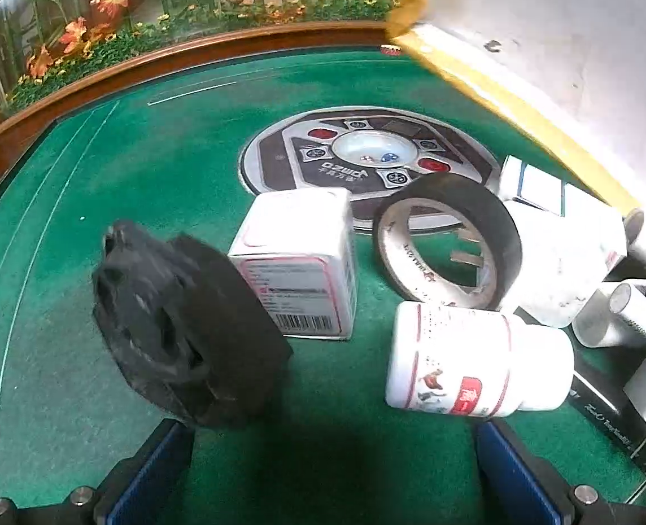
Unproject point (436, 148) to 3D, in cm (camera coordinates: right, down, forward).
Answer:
(8.6, -9.1, 25.0)

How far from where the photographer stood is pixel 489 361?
90 mm

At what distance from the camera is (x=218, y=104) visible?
13.23 inches

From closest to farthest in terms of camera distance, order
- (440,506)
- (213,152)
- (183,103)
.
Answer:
(440,506) → (213,152) → (183,103)

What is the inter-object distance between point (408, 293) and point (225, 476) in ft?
0.339

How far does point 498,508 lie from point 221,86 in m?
0.475

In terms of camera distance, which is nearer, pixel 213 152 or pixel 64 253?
pixel 64 253

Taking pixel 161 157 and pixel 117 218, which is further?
pixel 161 157

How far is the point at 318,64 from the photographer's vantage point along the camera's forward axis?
0.451 metres

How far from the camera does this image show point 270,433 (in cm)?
10.6

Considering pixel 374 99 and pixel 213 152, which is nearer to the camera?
pixel 213 152

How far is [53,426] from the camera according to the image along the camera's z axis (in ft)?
0.334

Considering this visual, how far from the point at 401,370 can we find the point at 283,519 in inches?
2.37

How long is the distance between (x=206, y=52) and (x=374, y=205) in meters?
1.116

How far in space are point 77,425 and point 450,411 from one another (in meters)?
0.142

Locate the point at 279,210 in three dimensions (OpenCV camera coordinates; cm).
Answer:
(-1.4, -1.7, 11.2)

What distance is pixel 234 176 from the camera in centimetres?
22.1

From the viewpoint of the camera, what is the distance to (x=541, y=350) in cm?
9.3

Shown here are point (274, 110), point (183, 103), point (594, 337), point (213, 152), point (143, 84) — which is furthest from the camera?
point (143, 84)

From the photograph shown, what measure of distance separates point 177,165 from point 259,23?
1.106m

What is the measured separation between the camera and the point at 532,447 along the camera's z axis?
0.096 metres

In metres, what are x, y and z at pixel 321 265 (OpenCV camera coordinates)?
(-0.001, 0.001, 0.102)

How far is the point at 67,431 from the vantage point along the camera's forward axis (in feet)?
0.332
